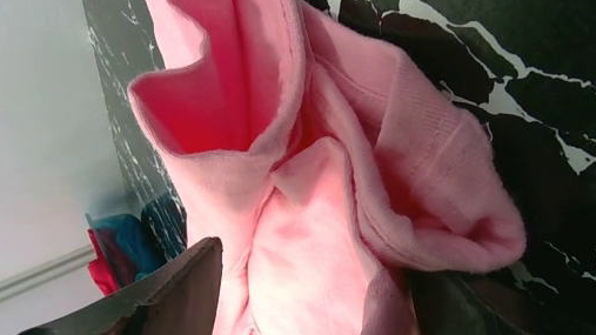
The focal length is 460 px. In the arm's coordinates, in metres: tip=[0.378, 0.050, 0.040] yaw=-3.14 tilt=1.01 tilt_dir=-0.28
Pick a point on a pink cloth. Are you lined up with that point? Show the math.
Pink cloth: pixel (310, 151)
Going straight down, the gripper lands at: (384, 218)
Gap right in the image ≈ -0.010 m
Gap up in the image ≈ 0.031 m
Image right, in the arm's axes = (cos(yaw), sin(yaw)) = (cos(-3.14), sin(-3.14)) = (-1.000, -0.002)
Image up, in the arm's axes = (-sin(yaw), cos(yaw)) = (0.002, -1.000)
Move = gap right × image right + gap up × image up = -0.010 × (-1.000, -0.002) + 0.031 × (0.002, -1.000) = (0.010, -0.031) m
Goal = tip + move = (0.378, 0.050) + (0.010, -0.031) = (0.388, 0.019) m
Length of the move = √(0.010² + (-0.031)²) = 0.033 m
Lined up (within 0.02 m)? 0.033 ≥ 0.02, so no
